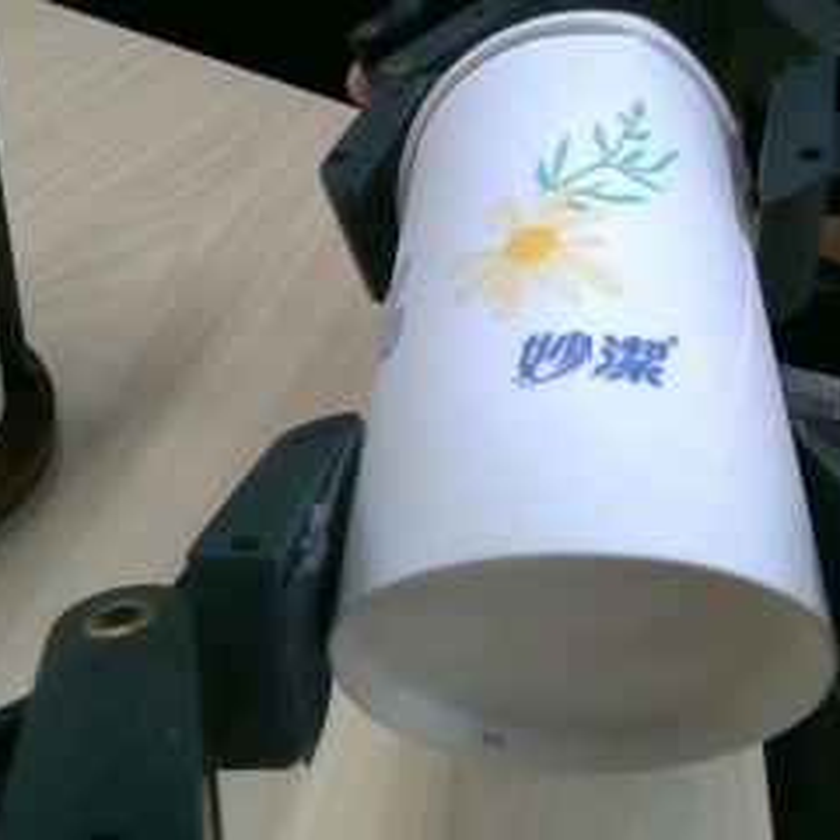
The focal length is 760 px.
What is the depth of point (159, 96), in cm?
40.4
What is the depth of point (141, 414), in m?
0.233
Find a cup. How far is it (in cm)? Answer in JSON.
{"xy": [582, 624], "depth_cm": 7.2}
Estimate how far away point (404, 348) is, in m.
0.085
